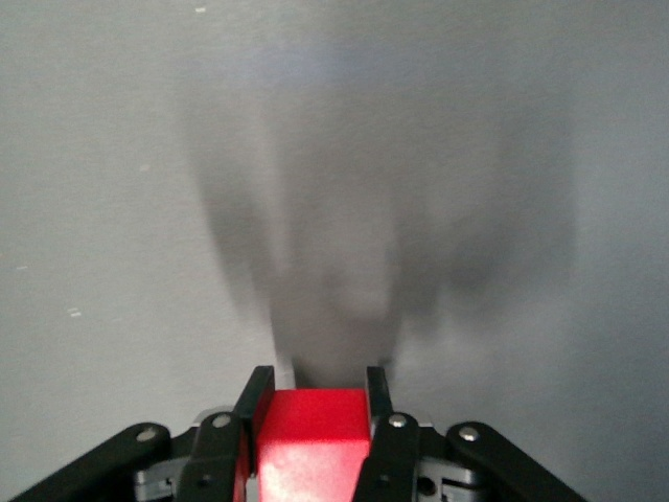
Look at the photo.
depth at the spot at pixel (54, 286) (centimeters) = 17.1
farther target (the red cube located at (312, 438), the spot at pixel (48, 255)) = spot at pixel (48, 255)
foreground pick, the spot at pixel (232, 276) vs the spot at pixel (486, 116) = spot at pixel (486, 116)
